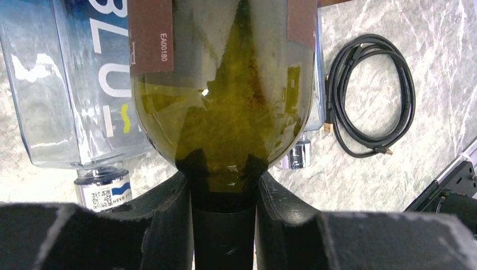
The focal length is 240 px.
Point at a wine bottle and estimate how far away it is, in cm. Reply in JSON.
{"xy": [223, 53], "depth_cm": 7.3}
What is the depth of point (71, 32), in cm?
12.8
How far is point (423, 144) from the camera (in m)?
0.397
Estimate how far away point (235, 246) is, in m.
0.103
